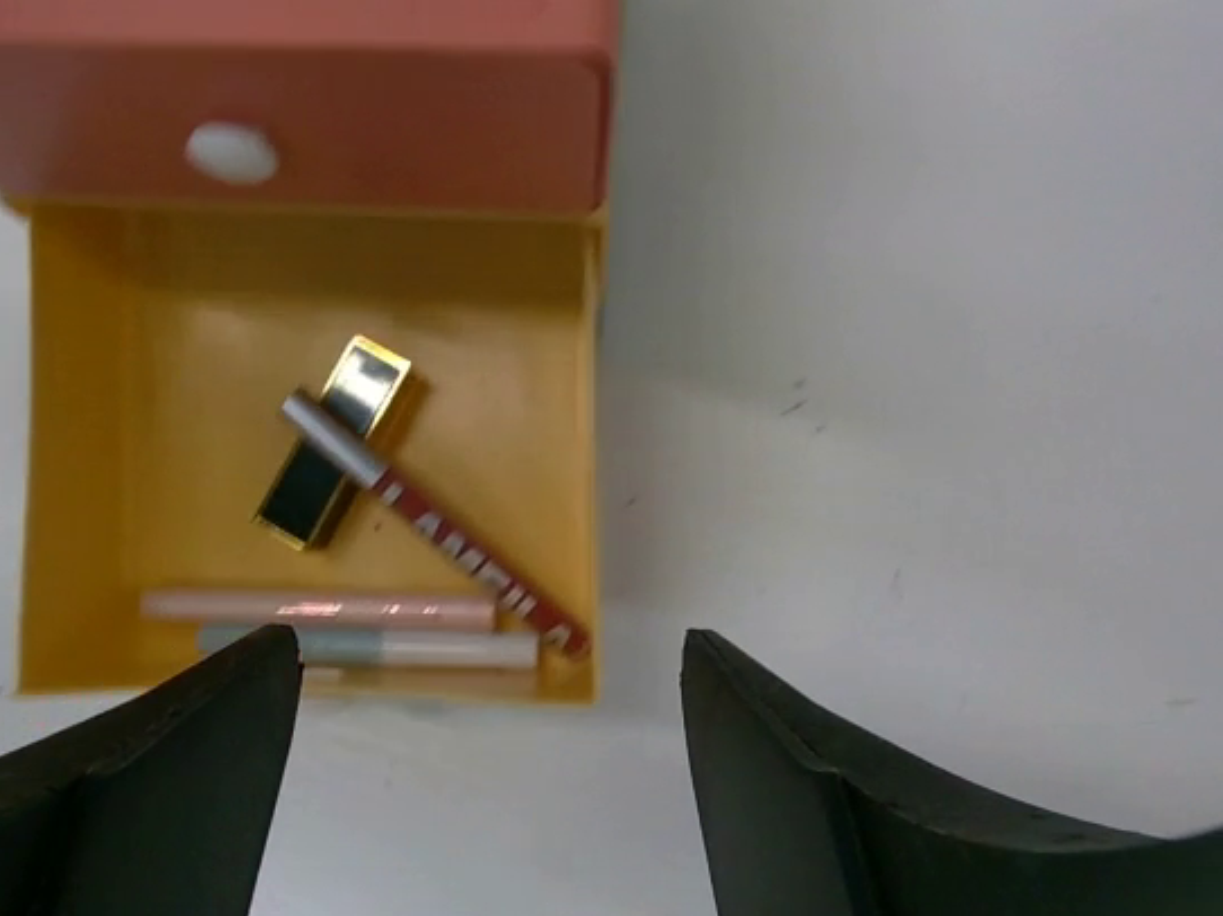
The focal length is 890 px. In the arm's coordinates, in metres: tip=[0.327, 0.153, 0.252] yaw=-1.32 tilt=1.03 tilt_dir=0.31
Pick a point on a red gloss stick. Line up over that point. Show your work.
Red gloss stick: pixel (517, 596)
Going straight down, the gripper lands at: (555, 661)
Offset right in the picture ≈ -0.012 m
Offset up in the picture ≈ 0.022 m
Picture right, in the arm's axes = (cos(yaw), sin(yaw)) = (cos(-1.32), sin(-1.32)) = (0.248, -0.969)
Picture up, in the arm's axes = (-sin(yaw), cos(yaw)) = (0.969, 0.248)
Move = offset right × picture right + offset up × picture up = -0.012 × (0.248, -0.969) + 0.022 × (0.969, 0.248) = (0.018, 0.017) m
New position = tip + move = (0.327, 0.153) + (0.018, 0.017) = (0.345, 0.170) m
Distance to move = √(0.018² + 0.017²) = 0.025 m
Lined up before the move (within 0.02 m)? 0.025 ≥ 0.02, so no
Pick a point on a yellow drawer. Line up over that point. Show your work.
Yellow drawer: pixel (181, 321)
Going straight down, the gripper lands at: (555, 661)
Offset right in the picture ≈ -0.141 m
Offset up in the picture ≈ 0.127 m
Picture right, in the arm's axes = (cos(yaw), sin(yaw)) = (cos(-1.32), sin(-1.32)) = (0.248, -0.969)
Picture up, in the arm's axes = (-sin(yaw), cos(yaw)) = (0.969, 0.248)
Move = offset right × picture right + offset up × picture up = -0.141 × (0.248, -0.969) + 0.127 × (0.969, 0.248) = (0.088, 0.168) m
New position = tip + move = (0.327, 0.153) + (0.088, 0.168) = (0.415, 0.321) m
Distance to move = √(0.088² + 0.168²) = 0.190 m
Lined up before the move (within 0.02 m)? 0.190 ≥ 0.02, so no
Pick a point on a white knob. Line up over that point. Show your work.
White knob: pixel (226, 152)
Going straight down, the gripper lands at: (555, 661)
Offset right in the picture ≈ -0.073 m
Offset up in the picture ≈ 0.123 m
Picture right, in the arm's axes = (cos(yaw), sin(yaw)) = (cos(-1.32), sin(-1.32)) = (0.248, -0.969)
Picture up, in the arm's axes = (-sin(yaw), cos(yaw)) = (0.969, 0.248)
Move = offset right × picture right + offset up × picture up = -0.073 × (0.248, -0.969) + 0.123 × (0.969, 0.248) = (0.101, 0.101) m
New position = tip + move = (0.327, 0.153) + (0.101, 0.101) = (0.428, 0.254) m
Distance to move = √(0.101² + 0.101²) = 0.143 m
Lined up before the move (within 0.02 m)? 0.143 ≥ 0.02, so no
